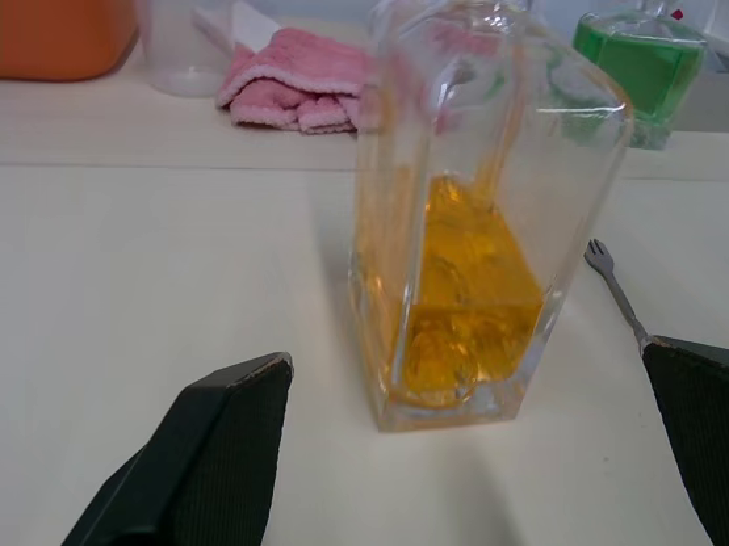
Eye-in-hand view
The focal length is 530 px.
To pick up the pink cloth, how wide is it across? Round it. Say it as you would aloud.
ten centimetres
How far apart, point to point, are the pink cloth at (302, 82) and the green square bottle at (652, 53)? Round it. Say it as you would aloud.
twenty-six centimetres
